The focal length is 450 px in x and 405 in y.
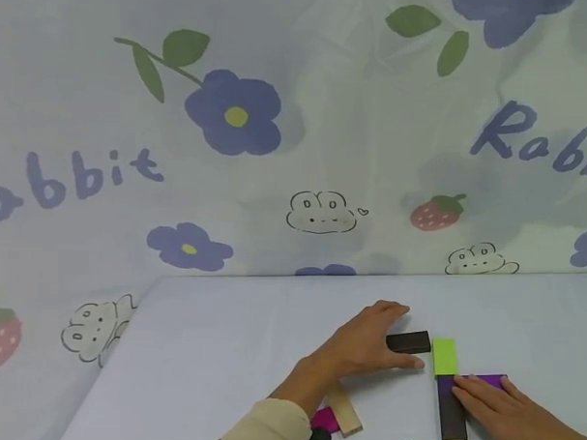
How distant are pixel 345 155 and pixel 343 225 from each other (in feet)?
0.43

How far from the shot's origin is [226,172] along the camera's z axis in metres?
0.60

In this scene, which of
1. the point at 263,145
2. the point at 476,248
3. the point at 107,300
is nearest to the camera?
the point at 263,145

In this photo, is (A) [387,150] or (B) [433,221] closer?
(A) [387,150]

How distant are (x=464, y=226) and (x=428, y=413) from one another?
281mm

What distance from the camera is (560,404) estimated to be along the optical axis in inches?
17.80

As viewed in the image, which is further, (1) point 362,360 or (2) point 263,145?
(2) point 263,145

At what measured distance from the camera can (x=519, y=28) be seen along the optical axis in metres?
0.40

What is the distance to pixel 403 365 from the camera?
53.1 centimetres

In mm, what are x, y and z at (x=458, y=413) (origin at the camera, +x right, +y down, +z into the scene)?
(190, 256, 488)

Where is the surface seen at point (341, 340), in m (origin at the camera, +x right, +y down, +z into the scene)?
(0.055, 0.161, 0.540)

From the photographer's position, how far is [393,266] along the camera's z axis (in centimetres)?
70.4

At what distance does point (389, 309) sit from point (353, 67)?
0.33 meters

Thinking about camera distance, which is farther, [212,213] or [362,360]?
[212,213]

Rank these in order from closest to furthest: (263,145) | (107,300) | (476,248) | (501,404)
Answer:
(501,404)
(263,145)
(476,248)
(107,300)

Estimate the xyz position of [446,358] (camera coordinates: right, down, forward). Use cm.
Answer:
(19.3, 20.0, 54.5)

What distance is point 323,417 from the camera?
1.705ft

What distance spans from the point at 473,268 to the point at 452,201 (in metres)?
0.17

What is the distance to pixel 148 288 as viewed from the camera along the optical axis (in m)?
0.78

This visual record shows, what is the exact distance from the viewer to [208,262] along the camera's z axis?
75.0 centimetres

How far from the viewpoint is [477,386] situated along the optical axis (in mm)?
480

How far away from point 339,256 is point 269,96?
0.949 feet

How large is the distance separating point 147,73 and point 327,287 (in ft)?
1.27
